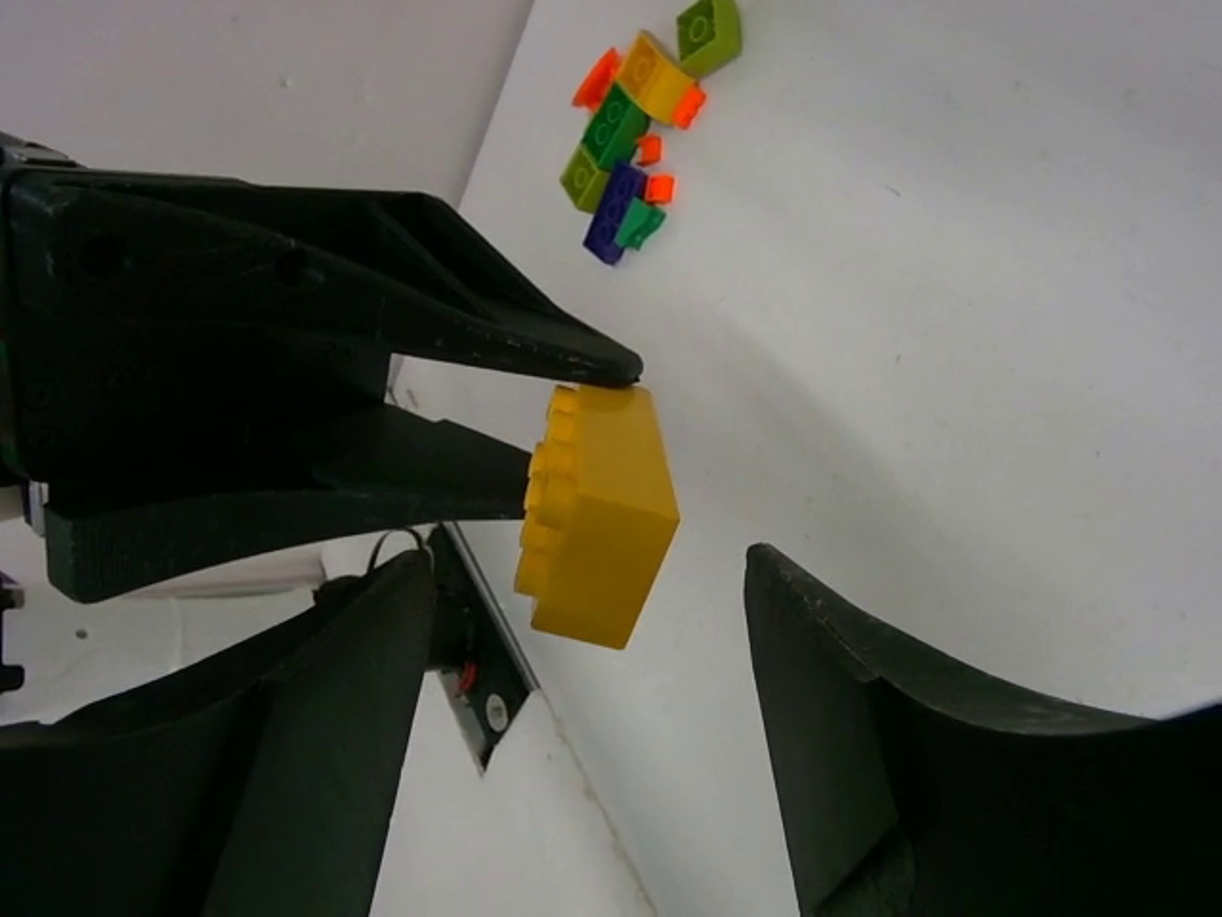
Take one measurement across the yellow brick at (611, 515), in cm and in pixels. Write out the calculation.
Actual size ≈ 2.9 cm
Edges: (525, 502), (676, 525)
Size in pixels = sqrt((676 - 525)^2 + (525 - 502)^2) = 153 px
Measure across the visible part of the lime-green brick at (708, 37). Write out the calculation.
Actual size ≈ 3.7 cm
Edges: (678, 40), (739, 35)
Size in pixels = sqrt((739 - 678)^2 + (40 - 35)^2) = 61 px
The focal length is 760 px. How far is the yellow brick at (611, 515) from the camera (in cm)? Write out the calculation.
Distance = focal length * actual size / size in pixels = 760 * 2.9 / 153 = 14.4 cm
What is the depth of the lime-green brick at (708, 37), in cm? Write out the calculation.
Distance = focal length * actual size / size in pixels = 760 * 3.7 / 61 = 46.1 cm
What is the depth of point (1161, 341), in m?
0.273
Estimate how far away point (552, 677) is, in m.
0.570
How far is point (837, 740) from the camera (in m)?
0.089
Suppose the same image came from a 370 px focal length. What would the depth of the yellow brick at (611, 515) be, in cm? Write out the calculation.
Distance = focal length * actual size / size in pixels = 370 * 2.9 / 153 = 7.0 cm
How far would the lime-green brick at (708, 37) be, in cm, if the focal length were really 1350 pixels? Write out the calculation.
Distance = focal length * actual size / size in pixels = 1350 * 3.7 / 61 = 81.9 cm
